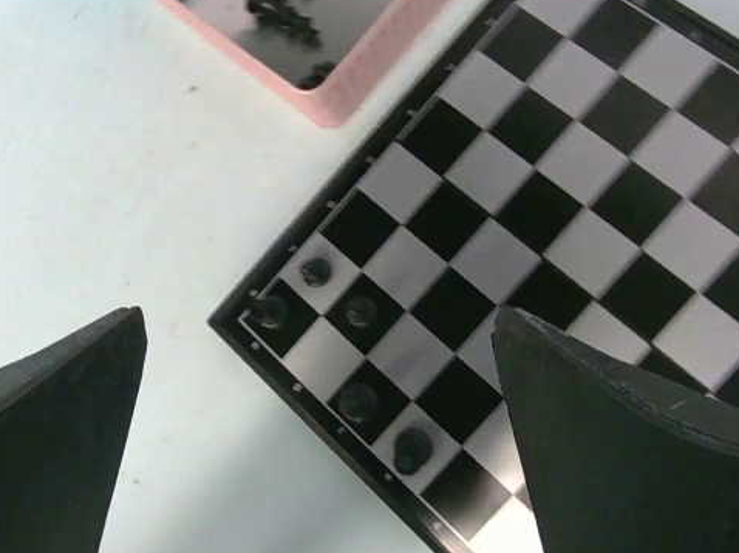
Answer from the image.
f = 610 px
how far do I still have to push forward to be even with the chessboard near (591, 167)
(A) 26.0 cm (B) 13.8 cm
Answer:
B
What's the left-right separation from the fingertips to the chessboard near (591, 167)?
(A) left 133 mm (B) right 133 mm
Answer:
B
